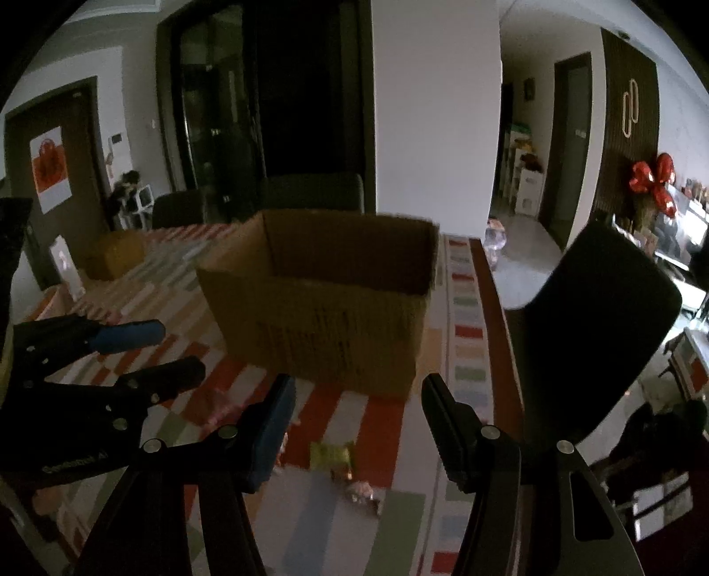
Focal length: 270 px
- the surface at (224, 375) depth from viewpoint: 32.0 cm
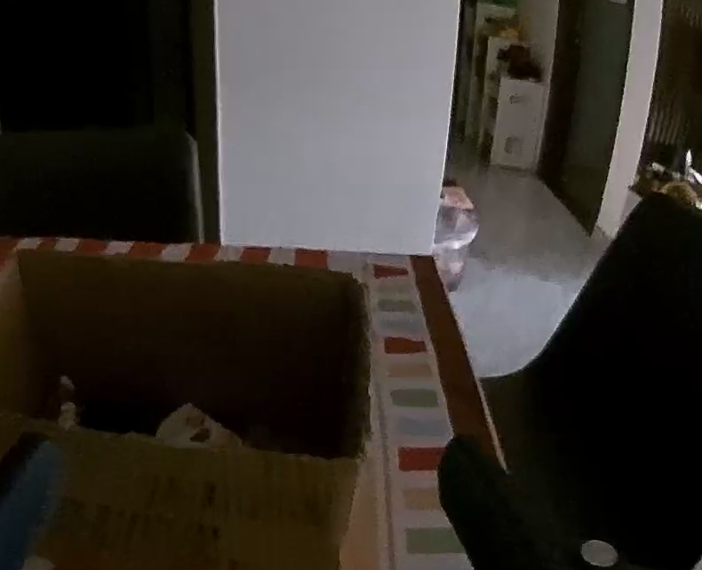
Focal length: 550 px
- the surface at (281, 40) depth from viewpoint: 125.2 cm
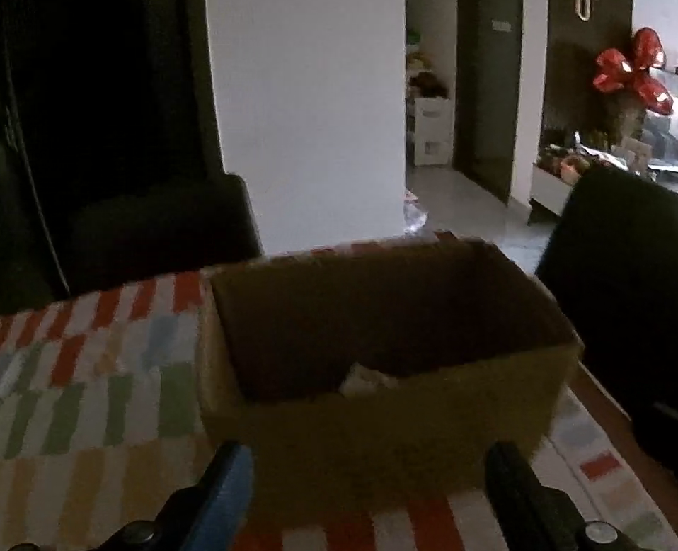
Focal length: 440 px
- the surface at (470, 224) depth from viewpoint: 257.4 cm
